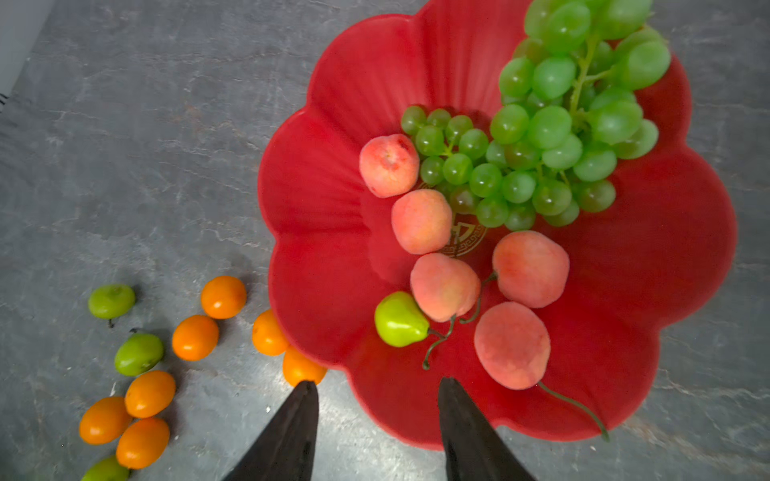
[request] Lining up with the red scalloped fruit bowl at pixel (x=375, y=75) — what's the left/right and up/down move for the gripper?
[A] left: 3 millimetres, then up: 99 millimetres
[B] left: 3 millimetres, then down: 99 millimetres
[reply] A
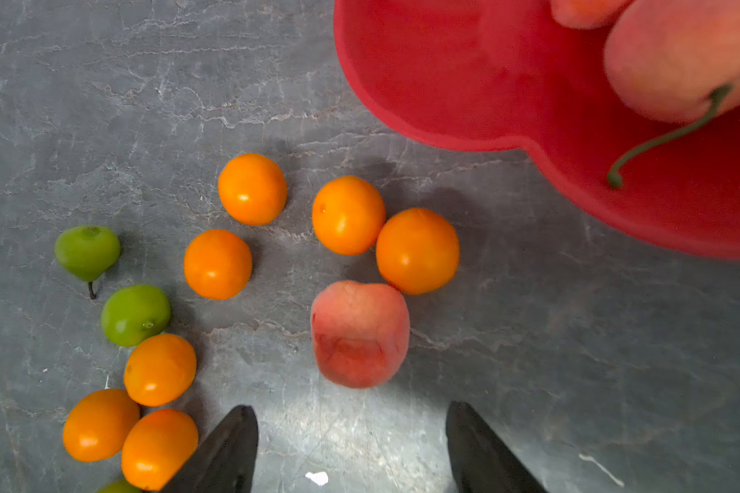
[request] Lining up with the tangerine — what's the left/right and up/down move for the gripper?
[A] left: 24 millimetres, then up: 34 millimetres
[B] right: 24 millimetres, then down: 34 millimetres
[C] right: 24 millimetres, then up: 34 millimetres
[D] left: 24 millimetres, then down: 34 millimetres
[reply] C
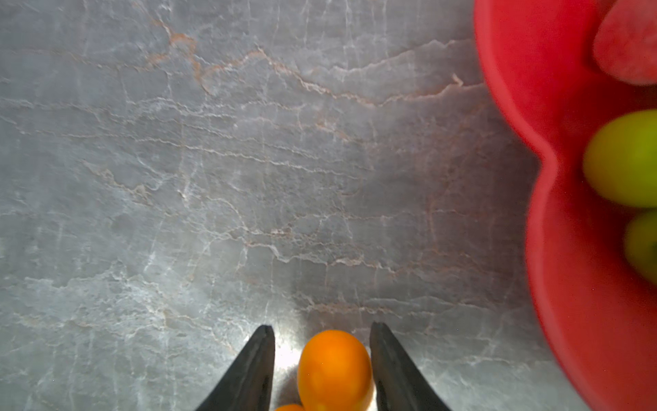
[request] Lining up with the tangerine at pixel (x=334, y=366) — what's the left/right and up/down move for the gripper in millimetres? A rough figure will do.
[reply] Right: 5 millimetres, then down: 4 millimetres
